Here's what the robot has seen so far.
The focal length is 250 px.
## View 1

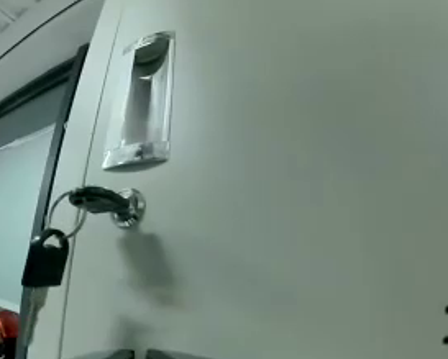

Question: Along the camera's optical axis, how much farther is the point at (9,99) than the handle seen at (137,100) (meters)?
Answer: 1.649

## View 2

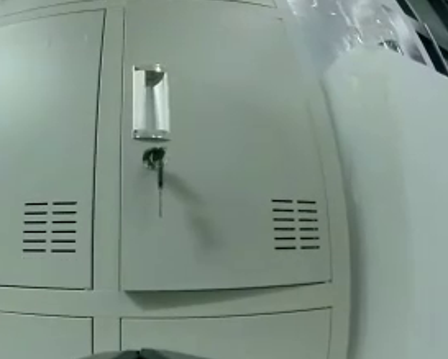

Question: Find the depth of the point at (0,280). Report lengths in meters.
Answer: 0.186

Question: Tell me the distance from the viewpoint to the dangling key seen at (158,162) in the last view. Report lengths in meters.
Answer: 0.282

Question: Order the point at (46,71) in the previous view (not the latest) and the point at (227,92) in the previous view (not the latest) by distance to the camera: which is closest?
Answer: point at (227,92) in the previous view (not the latest)

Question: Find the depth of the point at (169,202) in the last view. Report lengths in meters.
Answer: 0.273

